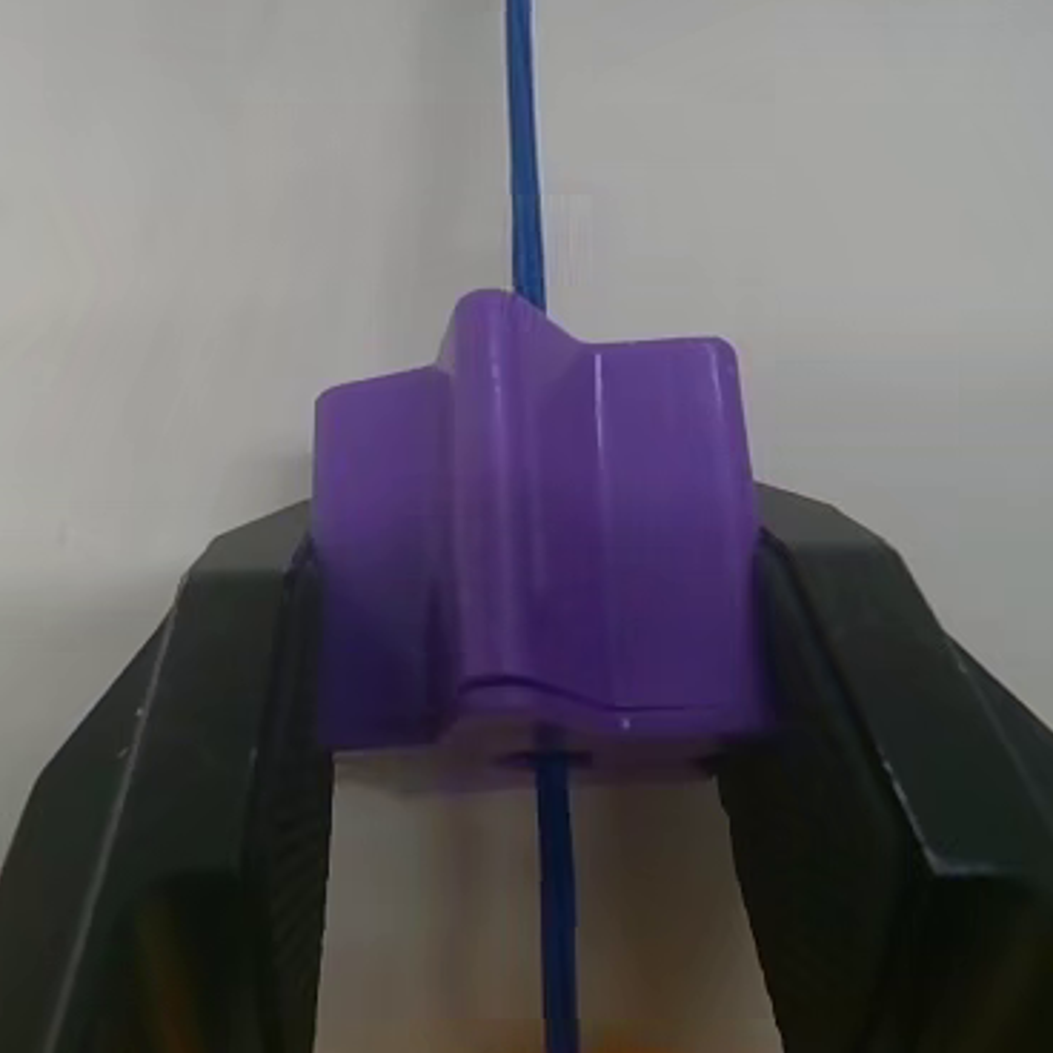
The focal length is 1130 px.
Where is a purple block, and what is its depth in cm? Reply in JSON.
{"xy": [533, 502], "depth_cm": 7.6}
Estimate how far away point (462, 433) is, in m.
0.078
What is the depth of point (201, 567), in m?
0.080
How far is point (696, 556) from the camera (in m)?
0.077
